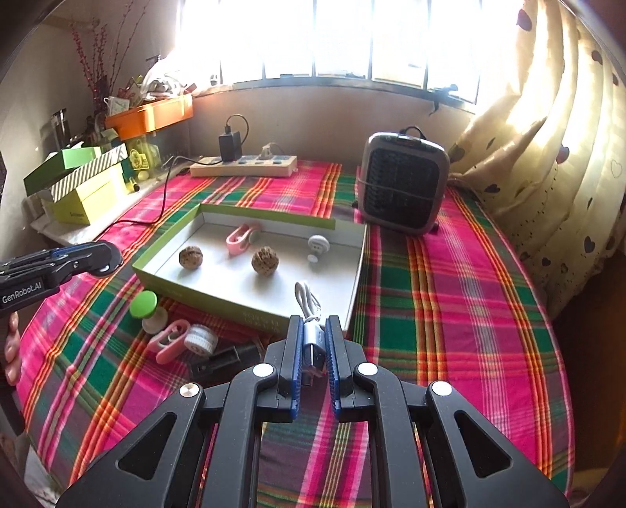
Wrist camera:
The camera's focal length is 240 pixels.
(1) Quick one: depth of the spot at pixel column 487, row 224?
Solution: Around 37.2 cm.
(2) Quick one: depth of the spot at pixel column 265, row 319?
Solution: Around 19.1 cm.
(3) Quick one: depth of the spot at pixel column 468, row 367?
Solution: Around 17.4 cm.
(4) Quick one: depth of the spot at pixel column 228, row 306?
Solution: Around 19.4 cm.
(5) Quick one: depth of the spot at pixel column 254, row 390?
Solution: Around 6.5 cm.
